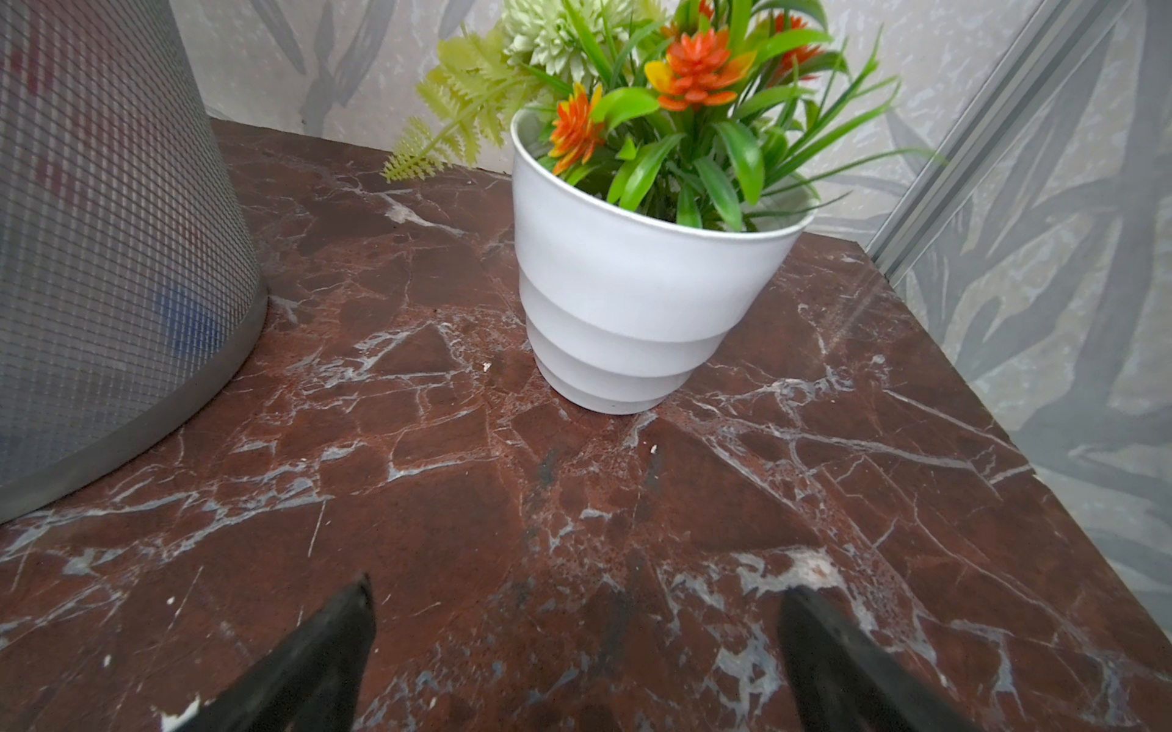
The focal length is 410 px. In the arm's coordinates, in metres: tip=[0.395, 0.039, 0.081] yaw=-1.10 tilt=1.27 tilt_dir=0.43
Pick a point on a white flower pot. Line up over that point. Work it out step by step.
White flower pot: at (636, 288)
Spot straight below the gripper: (536, 680)
Offset right in the picture ≈ 0.023 m
Offset up in the picture ≈ 0.093 m
Picture right, in the arm's axes = (cos(yaw), sin(yaw)) = (cos(-1.10), sin(-1.10)) = (0.454, -0.891)
Picture up, in the arm's axes = (-sin(yaw), cos(yaw)) = (0.891, 0.454)
Move = offset right * picture right + offset up * picture up = 0.023 * (0.454, -0.891) + 0.093 * (0.891, 0.454) = (0.093, 0.022) m
Goal = tip + move = (0.395, 0.039) + (0.093, 0.022) = (0.488, 0.061) m
Distance to move = sqrt(0.093^2 + 0.022^2) = 0.096 m
Lined up before moving (within 0.02 m)? 0.096 >= 0.02, so no
